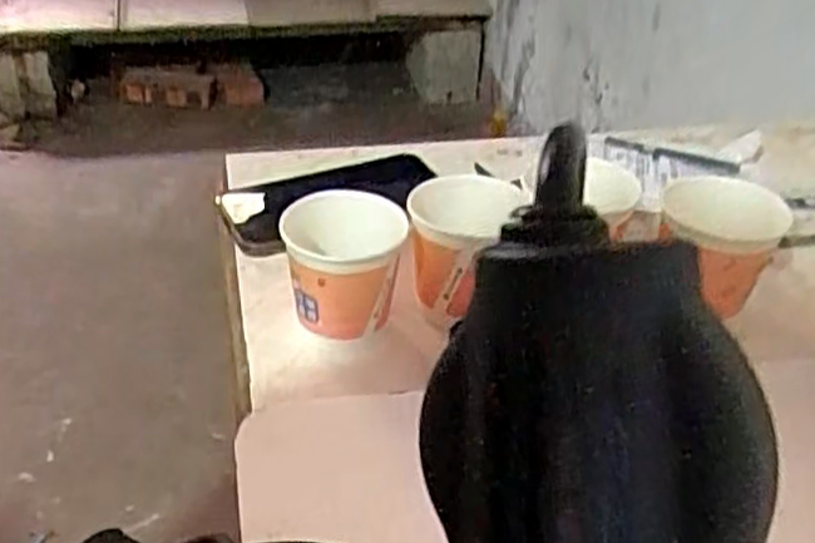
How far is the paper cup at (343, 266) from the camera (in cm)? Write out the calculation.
Endpoints: (343, 189), (343, 342)
Actual span ≈ 8.6 cm
Apparent span = 342 − 189 = 153 px
Focal length ≈ 880 px
Depth = focal length × actual span / apparent span = 880 × 8.6 / 153 = 49.5 cm
